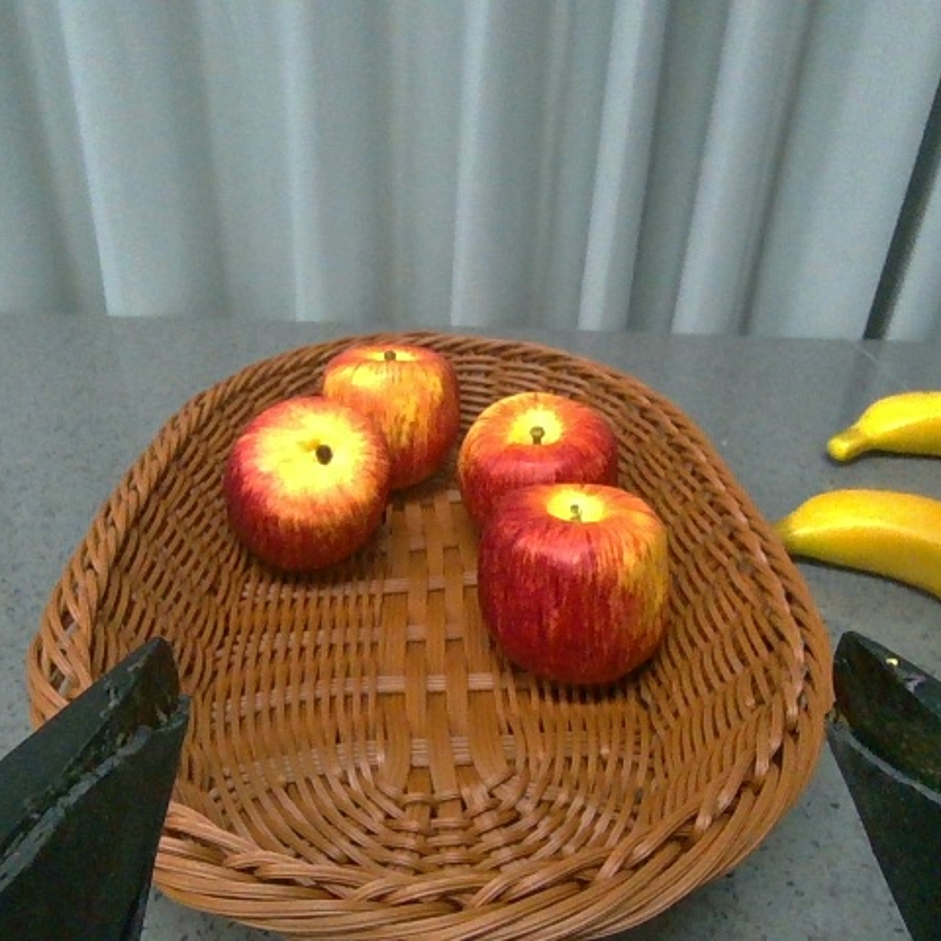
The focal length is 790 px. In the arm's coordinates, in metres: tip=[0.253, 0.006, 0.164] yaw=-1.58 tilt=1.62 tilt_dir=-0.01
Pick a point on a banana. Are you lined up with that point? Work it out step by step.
Banana: at (916, 540)
Going straight down, the gripper lands: below the image
Gap right in the image ≈ 0.214 m
Gap up in the image ≈ 0.215 m
Image right, in the arm's axes = (cos(yaw), sin(yaw)) = (cos(-1.58), sin(-1.58)) = (-0.009, -1.000)
Image up, in the arm's axes = (-sin(yaw), cos(yaw)) = (1.000, -0.009)
Move = gap right * image right + gap up * image up = 0.214 * (-0.009, -1.000) + 0.215 * (1.000, -0.009) = (0.213, -0.216) m
New position = tip + move = (0.253, 0.006) + (0.213, -0.216) = (0.466, -0.210) m
Distance to move = sqrt(0.213^2 + (-0.216)^2) = 0.303 m
Lined up (within 0.02 m)? 0.303 >= 0.02, so no
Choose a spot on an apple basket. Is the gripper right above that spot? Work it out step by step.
Apple basket: at (385, 783)
Going straight down, the gripper lands: below the image
Gap right in the image ≈ -0.018 m
Gap up in the image ≈ 0.095 m
Image right, in the arm's axes = (cos(yaw), sin(yaw)) = (cos(-1.58), sin(-1.58)) = (-0.009, -1.000)
Image up, in the arm's axes = (-sin(yaw), cos(yaw)) = (1.000, -0.009)
Move = gap right * image right + gap up * image up = -0.018 * (-0.009, -1.000) + 0.095 * (1.000, -0.009) = (0.095, 0.017) m
New position = tip + move = (0.253, 0.006) + (0.095, 0.017) = (0.348, 0.023) m
Distance to move = sqrt(0.095^2 + 0.017^2) = 0.097 m
Lined up (within 0.02 m)? 0.097 >= 0.02, so no
